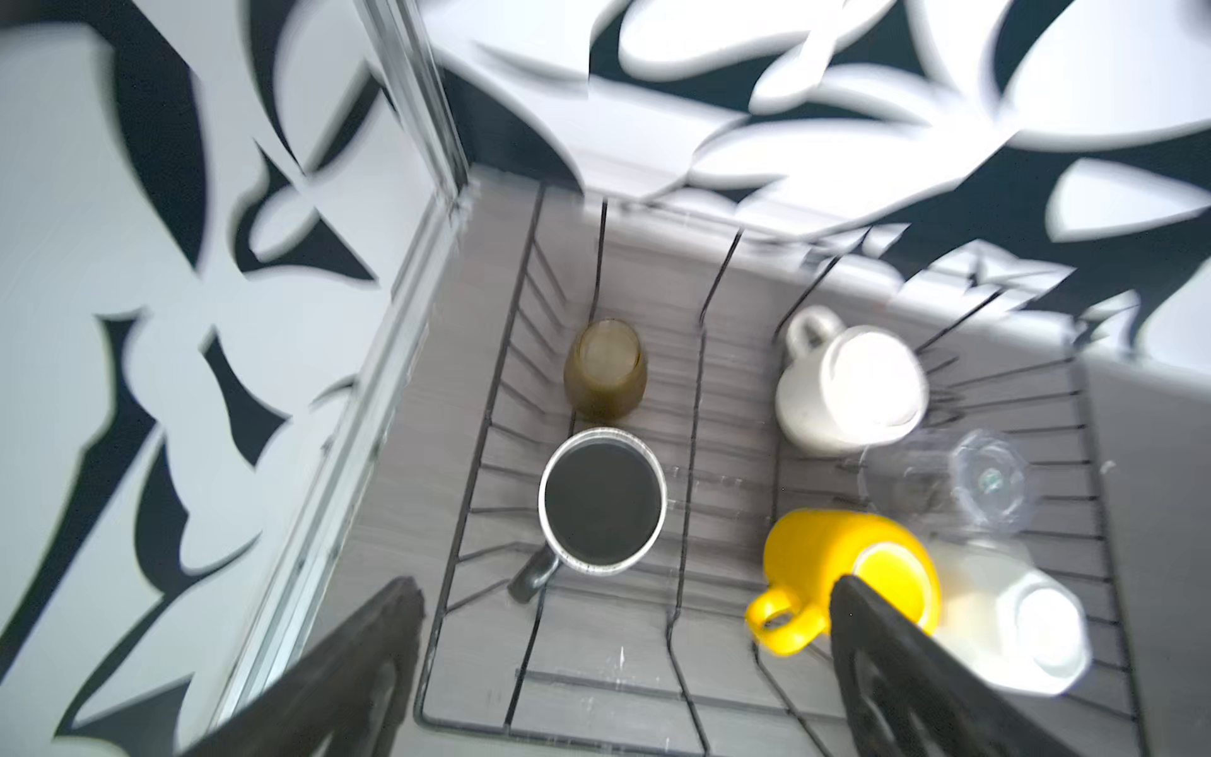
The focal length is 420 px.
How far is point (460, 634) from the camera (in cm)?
32.8
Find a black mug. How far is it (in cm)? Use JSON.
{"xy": [603, 492], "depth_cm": 26.3}
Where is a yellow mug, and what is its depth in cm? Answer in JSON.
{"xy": [822, 545], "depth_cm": 28.1}
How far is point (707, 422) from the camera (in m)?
0.401
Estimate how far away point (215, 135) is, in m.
0.241
